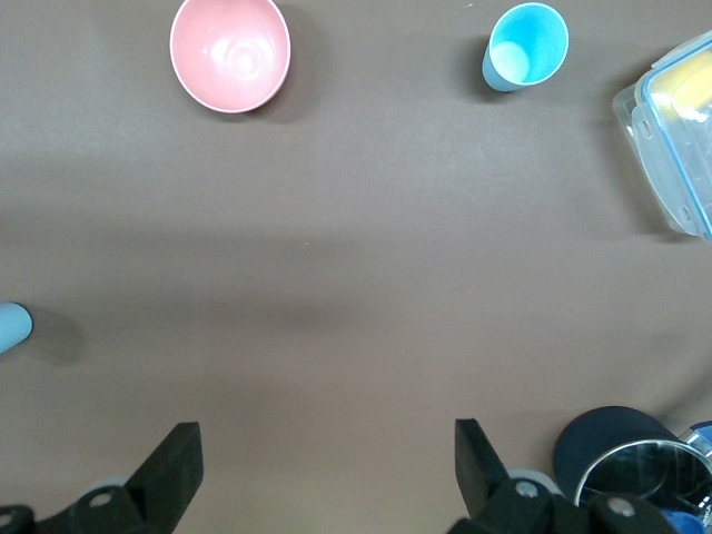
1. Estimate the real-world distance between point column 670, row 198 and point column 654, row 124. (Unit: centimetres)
From point column 670, row 198 to point column 654, row 124 it is 8.7 cm.
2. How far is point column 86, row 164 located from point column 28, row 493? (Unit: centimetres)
The straight-line distance between point column 86, row 164 and point column 28, row 493 is 51.5 cm.
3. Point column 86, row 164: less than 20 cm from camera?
nope
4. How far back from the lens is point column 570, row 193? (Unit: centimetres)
Measured from the camera, point column 570, row 193 is 51.9 cm away.
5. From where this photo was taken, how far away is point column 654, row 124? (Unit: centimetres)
The photo places point column 654, row 124 at a depth of 44.3 cm.
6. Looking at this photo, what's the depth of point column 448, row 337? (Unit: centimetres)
The range from the camera to point column 448, row 337 is 56.4 cm.
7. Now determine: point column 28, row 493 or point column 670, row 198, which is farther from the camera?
Of the pair point column 28, row 493 and point column 670, row 198, the one farther out is point column 28, row 493.
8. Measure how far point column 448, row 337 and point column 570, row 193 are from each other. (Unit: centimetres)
The direct distance between point column 448, row 337 and point column 570, row 193 works out to 23.3 cm.
